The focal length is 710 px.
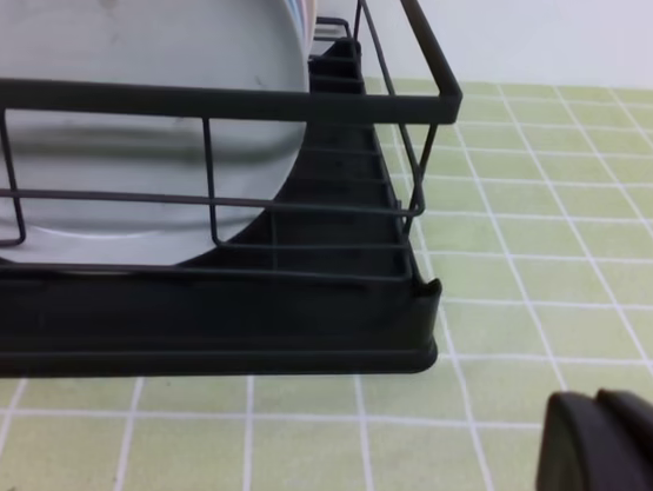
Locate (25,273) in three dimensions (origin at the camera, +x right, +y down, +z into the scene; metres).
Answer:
(-0.149, 0.014, 0.352)

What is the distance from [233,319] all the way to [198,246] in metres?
0.055

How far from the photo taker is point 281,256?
0.387m

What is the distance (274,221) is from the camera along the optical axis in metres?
0.411

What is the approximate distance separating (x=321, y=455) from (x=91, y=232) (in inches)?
6.78

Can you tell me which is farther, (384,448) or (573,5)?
(573,5)

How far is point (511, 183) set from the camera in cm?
49.2

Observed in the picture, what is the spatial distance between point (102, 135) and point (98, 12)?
0.201 feet

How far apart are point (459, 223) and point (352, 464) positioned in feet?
0.640

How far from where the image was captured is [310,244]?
399 millimetres

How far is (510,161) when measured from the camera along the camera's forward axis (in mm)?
513

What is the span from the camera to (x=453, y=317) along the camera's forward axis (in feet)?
1.241

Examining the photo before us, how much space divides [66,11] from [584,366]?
296mm

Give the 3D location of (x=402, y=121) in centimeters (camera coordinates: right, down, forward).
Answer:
(3.0, -4.8, 28.0)

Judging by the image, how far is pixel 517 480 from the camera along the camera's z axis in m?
0.304

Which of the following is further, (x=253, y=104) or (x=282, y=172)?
(x=282, y=172)

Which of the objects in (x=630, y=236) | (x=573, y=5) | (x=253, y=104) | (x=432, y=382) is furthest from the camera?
(x=573, y=5)

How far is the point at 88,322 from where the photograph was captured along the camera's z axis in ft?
1.093

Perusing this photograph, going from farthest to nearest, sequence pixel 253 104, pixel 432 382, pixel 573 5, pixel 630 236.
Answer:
pixel 573 5 → pixel 630 236 → pixel 432 382 → pixel 253 104

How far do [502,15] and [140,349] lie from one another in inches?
16.18

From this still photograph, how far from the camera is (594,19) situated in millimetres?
589

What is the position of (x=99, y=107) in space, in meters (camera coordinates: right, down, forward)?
(-0.083, -0.050, 0.261)

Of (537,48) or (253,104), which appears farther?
(537,48)
